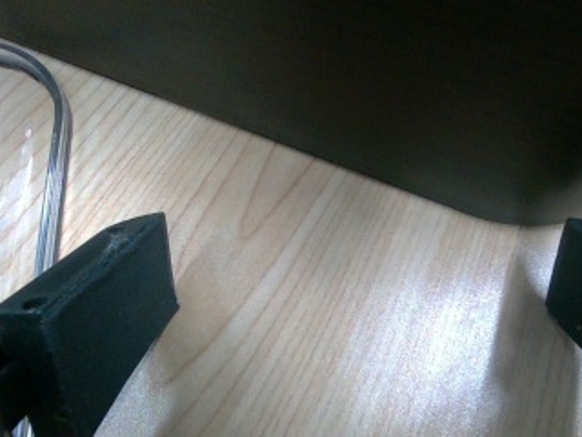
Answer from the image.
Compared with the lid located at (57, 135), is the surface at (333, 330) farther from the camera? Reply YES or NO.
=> NO.
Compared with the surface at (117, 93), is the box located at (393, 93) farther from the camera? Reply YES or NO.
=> NO.
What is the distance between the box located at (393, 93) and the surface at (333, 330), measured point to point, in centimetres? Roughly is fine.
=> 5 cm.
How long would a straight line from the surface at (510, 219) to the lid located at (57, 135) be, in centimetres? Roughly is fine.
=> 13 cm.
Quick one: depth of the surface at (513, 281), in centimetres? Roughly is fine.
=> 9 cm.
